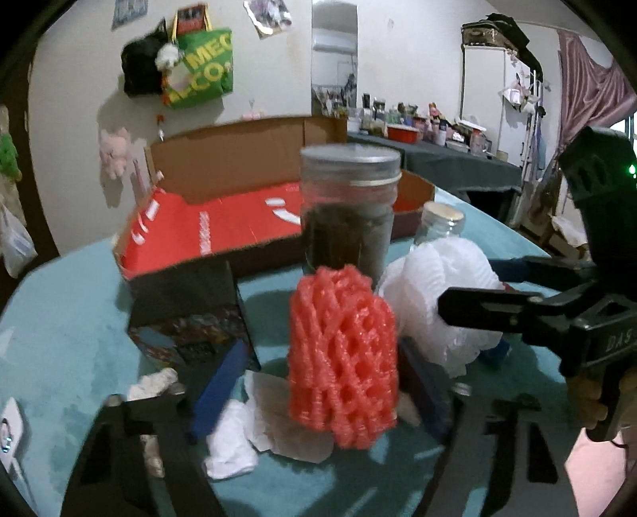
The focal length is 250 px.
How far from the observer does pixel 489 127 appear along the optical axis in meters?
1.249

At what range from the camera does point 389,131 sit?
3.389 feet

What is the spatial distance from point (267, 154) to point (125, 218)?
3.930 feet

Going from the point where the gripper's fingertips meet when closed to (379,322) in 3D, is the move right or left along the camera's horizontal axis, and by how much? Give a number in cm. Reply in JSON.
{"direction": "right", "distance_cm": 2.4}

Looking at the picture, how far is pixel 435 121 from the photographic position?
1.234 m

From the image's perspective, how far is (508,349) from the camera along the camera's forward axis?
5.62 inches

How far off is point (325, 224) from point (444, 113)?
205.4 cm

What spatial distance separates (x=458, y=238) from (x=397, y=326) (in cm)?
6.7

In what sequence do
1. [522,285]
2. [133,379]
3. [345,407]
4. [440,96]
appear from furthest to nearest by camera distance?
[440,96], [522,285], [133,379], [345,407]

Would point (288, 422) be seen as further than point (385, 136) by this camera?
No

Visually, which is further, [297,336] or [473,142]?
[473,142]

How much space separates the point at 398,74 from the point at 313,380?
5.924 feet

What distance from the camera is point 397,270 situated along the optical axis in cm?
13.5

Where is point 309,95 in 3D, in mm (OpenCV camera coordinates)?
(-52, -1003, 1083)

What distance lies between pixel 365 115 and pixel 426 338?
1.399 metres

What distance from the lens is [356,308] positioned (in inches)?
3.65

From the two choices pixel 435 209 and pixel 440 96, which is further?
pixel 440 96

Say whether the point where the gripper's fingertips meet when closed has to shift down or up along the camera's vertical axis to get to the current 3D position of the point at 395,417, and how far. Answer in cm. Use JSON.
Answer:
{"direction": "down", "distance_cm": 2.4}

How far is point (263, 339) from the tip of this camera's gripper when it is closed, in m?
0.062

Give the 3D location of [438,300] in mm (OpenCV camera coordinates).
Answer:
(57, 12, 108)

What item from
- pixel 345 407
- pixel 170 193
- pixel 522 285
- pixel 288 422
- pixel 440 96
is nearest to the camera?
pixel 345 407

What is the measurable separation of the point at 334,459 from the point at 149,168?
0.439m

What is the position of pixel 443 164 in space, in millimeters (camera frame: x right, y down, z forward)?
(526, -471, 859)

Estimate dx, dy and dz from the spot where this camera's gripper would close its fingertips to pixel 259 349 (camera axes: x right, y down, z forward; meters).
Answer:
(-0.043, 0.019, 0.037)

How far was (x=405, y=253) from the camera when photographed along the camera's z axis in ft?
0.882

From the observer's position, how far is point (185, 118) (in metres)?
0.905

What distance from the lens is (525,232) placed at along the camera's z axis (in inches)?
75.29
